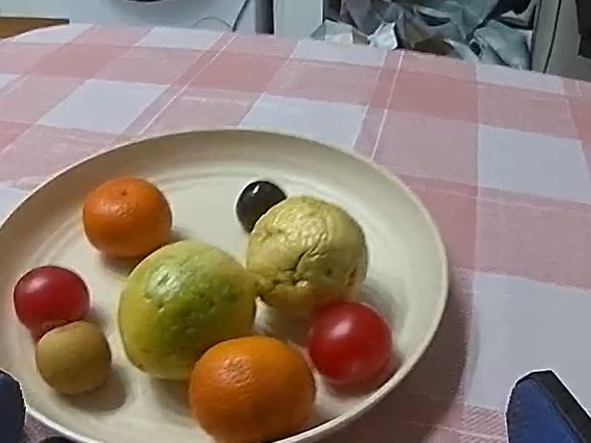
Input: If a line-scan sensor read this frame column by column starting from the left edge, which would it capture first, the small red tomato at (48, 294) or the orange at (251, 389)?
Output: The small red tomato.
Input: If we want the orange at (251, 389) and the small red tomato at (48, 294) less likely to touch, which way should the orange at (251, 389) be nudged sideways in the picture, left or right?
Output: Right.
